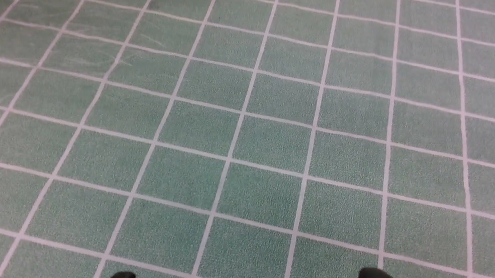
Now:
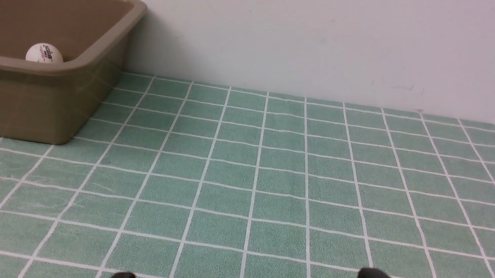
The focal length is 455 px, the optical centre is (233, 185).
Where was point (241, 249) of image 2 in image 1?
[310, 124]
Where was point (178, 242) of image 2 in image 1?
[238, 113]
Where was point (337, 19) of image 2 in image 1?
out of view
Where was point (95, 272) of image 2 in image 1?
[147, 146]
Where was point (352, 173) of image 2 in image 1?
[455, 26]
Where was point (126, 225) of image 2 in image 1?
[179, 90]
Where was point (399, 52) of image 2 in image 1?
out of view
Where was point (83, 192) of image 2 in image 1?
[130, 46]
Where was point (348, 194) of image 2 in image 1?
[446, 55]
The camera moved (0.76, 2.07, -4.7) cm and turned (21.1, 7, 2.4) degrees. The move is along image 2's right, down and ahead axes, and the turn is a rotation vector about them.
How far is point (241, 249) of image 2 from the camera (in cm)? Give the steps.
In image 1: (310, 124)
Lens distortion: small
With the camera's turn undone = (310, 124) rotated by (-21.1, -7, -2.4) degrees = (255, 292)
Shift in y = 292 - 249 = 43 px
Pixels from centre = 292 - 185 = 107 px
Depth = (focal length * move down - pixels from centre * move ahead) / shift = (455 * 2.07 - 107 * (-4.7)) / 43 = (941.85 - (-502.9)) / 43 = 1444.75 / 43 = 33.6 cm
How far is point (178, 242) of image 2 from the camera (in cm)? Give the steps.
In image 1: (238, 113)
Lens distortion: small
With the camera's turn undone = (238, 113) rotated by (-21.1, -7, -2.4) degrees = (182, 284)
Shift in y = 284 - 242 = 42 px
Pixels from centre = 284 - 185 = 99 px
Depth = (focal length * move down - pixels from centre * move ahead) / shift = (455 * 2.07 - 99 * (-4.7)) / 42 = (941.85 - (-465.3)) / 42 = 1407.15 / 42 = 33.5 cm
